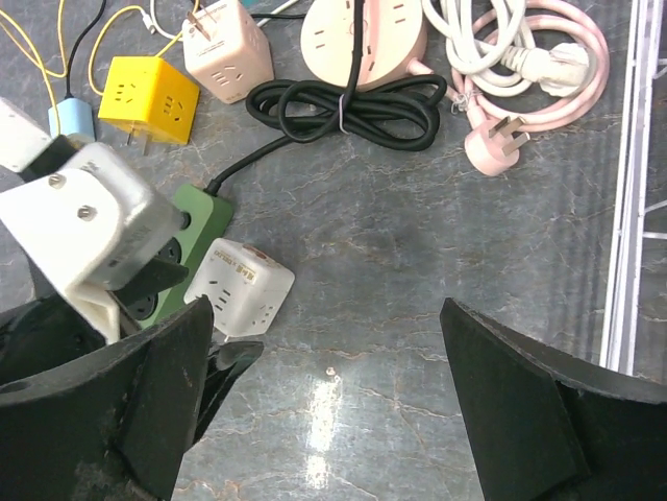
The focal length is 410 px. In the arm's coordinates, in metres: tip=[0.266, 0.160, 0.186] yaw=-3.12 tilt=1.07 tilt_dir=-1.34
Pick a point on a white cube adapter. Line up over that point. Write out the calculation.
White cube adapter: pixel (246, 286)
Going straight down, the gripper lands at: (409, 313)
Error right in the image ≈ -0.107 m
Error up in the image ≈ 0.019 m
Image right, in the arm's axes = (cos(yaw), sin(yaw)) = (cos(-3.12), sin(-3.12)) = (-1.000, -0.022)
Image up, in the arm's axes = (-sin(yaw), cos(yaw)) = (0.022, -1.000)
Move = error right * image right + error up * image up = -0.107 * (-1.000, -0.022) + 0.019 * (0.022, -1.000) = (0.107, -0.017) m
New position = tip + move = (0.266, 0.160) + (0.107, -0.017) = (0.373, 0.143) m
Length of the move = sqrt(0.107^2 + (-0.017)^2) = 0.108 m
Lined up already (within 0.02 m)? 0.108 >= 0.02, so no
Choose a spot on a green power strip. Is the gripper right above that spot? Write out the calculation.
Green power strip: pixel (210, 211)
Going straight down, the gripper lands at: (409, 313)
Error right in the image ≈ -0.161 m
Error up in the image ≈ 0.087 m
Image right, in the arm's axes = (cos(yaw), sin(yaw)) = (cos(-3.12), sin(-3.12)) = (-1.000, -0.022)
Image up, in the arm's axes = (-sin(yaw), cos(yaw)) = (0.022, -1.000)
Move = error right * image right + error up * image up = -0.161 * (-1.000, -0.022) + 0.087 * (0.022, -1.000) = (0.163, -0.083) m
New position = tip + move = (0.266, 0.160) + (0.163, -0.083) = (0.429, 0.077) m
Length of the move = sqrt(0.163^2 + (-0.083)^2) = 0.183 m
Lined up (within 0.02 m)? 0.183 >= 0.02, so no
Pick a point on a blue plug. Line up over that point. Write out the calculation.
Blue plug: pixel (75, 112)
Going straight down, the gripper lands at: (409, 313)
Error right in the image ≈ -0.341 m
Error up in the image ≈ 0.214 m
Image right, in the arm's axes = (cos(yaw), sin(yaw)) = (cos(-3.12), sin(-3.12)) = (-1.000, -0.022)
Image up, in the arm's axes = (-sin(yaw), cos(yaw)) = (0.022, -1.000)
Move = error right * image right + error up * image up = -0.341 * (-1.000, -0.022) + 0.214 * (0.022, -1.000) = (0.346, -0.206) m
New position = tip + move = (0.266, 0.160) + (0.346, -0.206) = (0.612, -0.046) m
Length of the move = sqrt(0.346^2 + (-0.206)^2) = 0.403 m
Lined up already (within 0.02 m)? 0.403 >= 0.02, so no
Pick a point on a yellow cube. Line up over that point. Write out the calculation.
Yellow cube: pixel (149, 98)
Going straight down, the gripper lands at: (409, 313)
Error right in the image ≈ -0.206 m
Error up in the image ≈ 0.184 m
Image right, in the arm's axes = (cos(yaw), sin(yaw)) = (cos(-3.12), sin(-3.12)) = (-1.000, -0.022)
Image up, in the arm's axes = (-sin(yaw), cos(yaw)) = (0.022, -1.000)
Move = error right * image right + error up * image up = -0.206 * (-1.000, -0.022) + 0.184 * (0.022, -1.000) = (0.210, -0.179) m
New position = tip + move = (0.266, 0.160) + (0.210, -0.179) = (0.476, -0.019) m
Length of the move = sqrt(0.210^2 + (-0.179)^2) = 0.276 m
Lined up already (within 0.02 m)? 0.276 >= 0.02, so no
